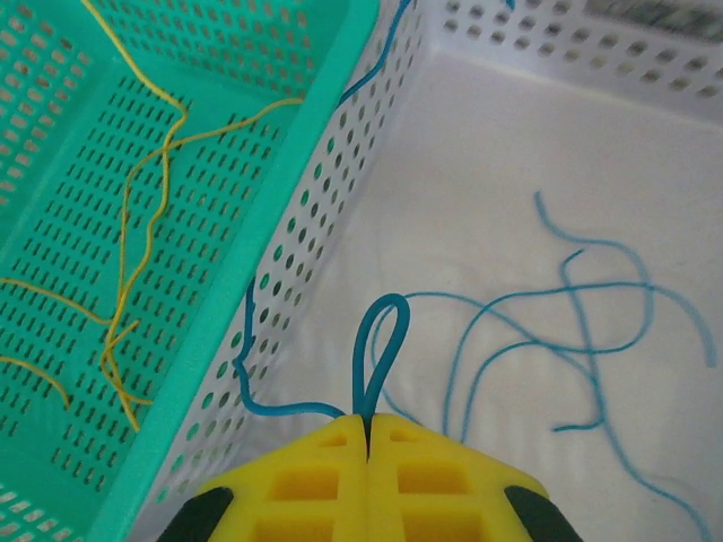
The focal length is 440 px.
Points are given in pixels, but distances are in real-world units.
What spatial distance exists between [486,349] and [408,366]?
1.74 inches

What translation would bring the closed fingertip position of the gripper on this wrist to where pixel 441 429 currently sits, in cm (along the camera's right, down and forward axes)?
(4.1, 5.0, 14.6)

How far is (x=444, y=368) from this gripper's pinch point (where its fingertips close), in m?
0.159

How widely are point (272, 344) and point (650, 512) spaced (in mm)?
209

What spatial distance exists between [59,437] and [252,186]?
196 mm

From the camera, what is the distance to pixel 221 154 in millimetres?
296

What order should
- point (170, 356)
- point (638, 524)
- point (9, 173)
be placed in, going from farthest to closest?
point (9, 173)
point (170, 356)
point (638, 524)

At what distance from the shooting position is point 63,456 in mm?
267

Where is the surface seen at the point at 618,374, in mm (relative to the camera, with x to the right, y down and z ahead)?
(135, 54, 231)

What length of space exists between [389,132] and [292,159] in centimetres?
12.6

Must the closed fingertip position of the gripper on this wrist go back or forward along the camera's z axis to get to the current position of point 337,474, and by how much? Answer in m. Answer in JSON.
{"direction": "back", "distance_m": 0.024}

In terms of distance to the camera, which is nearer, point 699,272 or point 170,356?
point 699,272

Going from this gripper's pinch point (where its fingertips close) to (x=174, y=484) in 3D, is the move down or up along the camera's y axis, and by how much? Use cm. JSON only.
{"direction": "down", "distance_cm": 6.0}

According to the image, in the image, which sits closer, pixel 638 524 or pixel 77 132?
pixel 638 524

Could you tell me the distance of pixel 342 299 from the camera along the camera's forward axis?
26.2 centimetres

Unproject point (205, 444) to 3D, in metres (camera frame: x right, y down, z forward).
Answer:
(-0.075, 0.082, 0.209)

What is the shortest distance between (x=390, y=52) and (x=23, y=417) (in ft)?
1.028

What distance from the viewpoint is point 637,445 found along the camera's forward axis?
0.223 metres

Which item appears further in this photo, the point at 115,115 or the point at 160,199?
the point at 115,115

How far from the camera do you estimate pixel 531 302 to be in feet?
0.807

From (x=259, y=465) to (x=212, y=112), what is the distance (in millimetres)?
288

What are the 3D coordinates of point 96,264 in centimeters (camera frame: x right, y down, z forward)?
(-17.8, -0.5, 29.2)

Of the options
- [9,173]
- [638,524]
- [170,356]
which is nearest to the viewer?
[638,524]

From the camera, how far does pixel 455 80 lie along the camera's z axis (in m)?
0.282

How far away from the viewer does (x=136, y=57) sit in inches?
12.60

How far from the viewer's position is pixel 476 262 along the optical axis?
10.05 inches

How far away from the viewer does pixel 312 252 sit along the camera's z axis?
0.798ft
